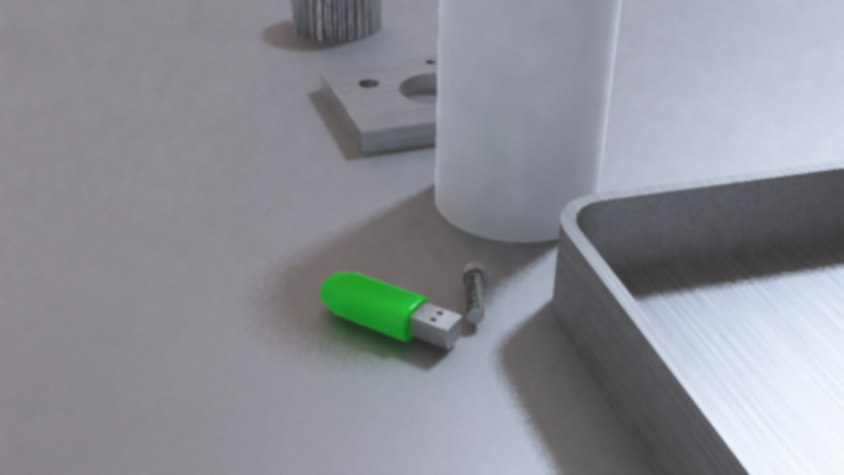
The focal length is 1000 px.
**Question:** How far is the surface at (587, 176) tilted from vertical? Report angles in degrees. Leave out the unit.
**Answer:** 0

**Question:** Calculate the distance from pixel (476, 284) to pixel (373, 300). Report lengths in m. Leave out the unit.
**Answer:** 0.033

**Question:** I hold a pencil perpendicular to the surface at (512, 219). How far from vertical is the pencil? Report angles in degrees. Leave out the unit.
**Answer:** 90

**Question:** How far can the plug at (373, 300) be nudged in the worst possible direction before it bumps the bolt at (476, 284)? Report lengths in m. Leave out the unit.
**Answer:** 0.006

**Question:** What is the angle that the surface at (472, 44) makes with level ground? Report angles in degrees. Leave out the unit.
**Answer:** 90

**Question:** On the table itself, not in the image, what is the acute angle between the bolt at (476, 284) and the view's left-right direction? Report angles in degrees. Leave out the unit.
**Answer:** 87

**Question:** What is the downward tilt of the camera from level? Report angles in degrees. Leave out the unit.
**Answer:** 32

